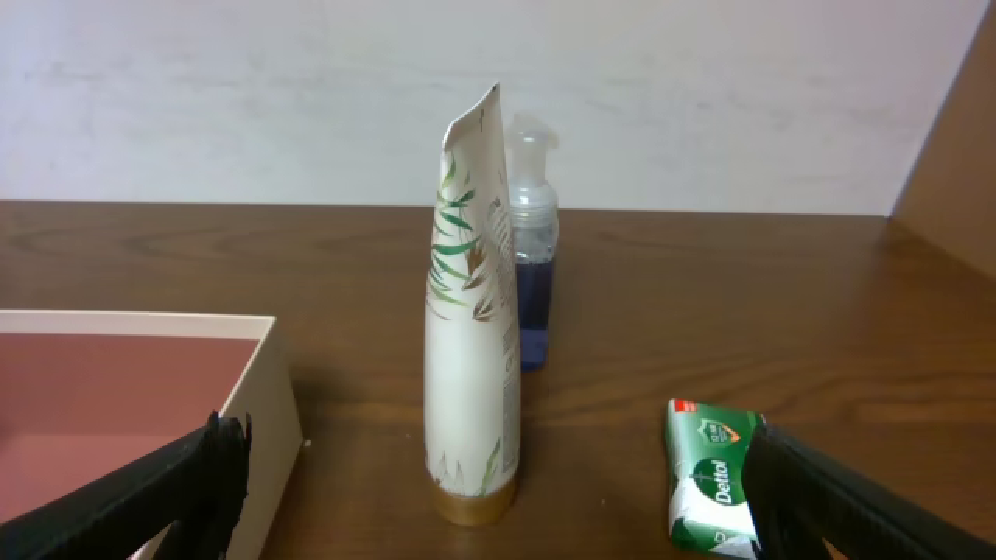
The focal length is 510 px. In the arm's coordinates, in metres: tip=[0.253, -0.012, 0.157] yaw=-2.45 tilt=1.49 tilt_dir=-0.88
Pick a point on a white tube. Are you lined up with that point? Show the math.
White tube: pixel (472, 311)
Going straight down, the gripper lands: below the picture
Offset right in the picture: about -0.010 m
Offset up in the picture: about 0.101 m
Picture right, in the arm's axes = (cos(yaw), sin(yaw)) = (cos(-2.45), sin(-2.45)) = (-0.770, -0.638)
Picture up, in the arm's axes = (-sin(yaw), cos(yaw)) = (0.638, -0.770)
Move = offset right * picture right + offset up * picture up = -0.010 * (-0.770, -0.638) + 0.101 * (0.638, -0.770) = (0.072, -0.071) m
Target = tip + move = (0.253, -0.012) + (0.072, -0.071) = (0.325, -0.083) m
Length of the move = sqrt(0.072^2 + (-0.071)^2) = 0.101 m
Lined up (within 0.02 m)? 0.101 >= 0.02, so no
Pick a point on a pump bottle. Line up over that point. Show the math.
Pump bottle: pixel (529, 234)
Going straight down, the gripper lands: below the picture
Offset right in the picture: about 0.021 m
Offset up in the picture: about 0.226 m
Picture right, in the arm's axes = (cos(yaw), sin(yaw)) = (cos(-2.45), sin(-2.45)) = (-0.770, -0.638)
Picture up, in the arm's axes = (-sin(yaw), cos(yaw)) = (0.638, -0.770)
Move = offset right * picture right + offset up * picture up = 0.021 * (-0.770, -0.638) + 0.226 * (0.638, -0.770) = (0.128, -0.187) m
Target = tip + move = (0.253, -0.012) + (0.128, -0.187) = (0.381, -0.199) m
Length of the move = sqrt(0.128^2 + (-0.187)^2) = 0.227 m
Lined up already (within 0.02 m)? 0.227 >= 0.02, so no
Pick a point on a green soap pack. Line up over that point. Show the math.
Green soap pack: pixel (715, 498)
Going straight down, the gripper lands: below the picture
Offset right in the picture: about 0.109 m
Offset up in the picture: about 0.100 m
Picture right, in the arm's axes = (cos(yaw), sin(yaw)) = (cos(-2.45), sin(-2.45)) = (-0.770, -0.638)
Picture up, in the arm's axes = (-sin(yaw), cos(yaw)) = (0.638, -0.770)
Move = offset right * picture right + offset up * picture up = 0.109 * (-0.770, -0.638) + 0.100 * (0.638, -0.770) = (-0.020, -0.147) m
Target = tip + move = (0.253, -0.012) + (-0.020, -0.147) = (0.233, -0.159) m
Length of the move = sqrt((-0.020)^2 + (-0.147)^2) = 0.148 m
Lined up already (within 0.02 m)? 0.148 >= 0.02, so no
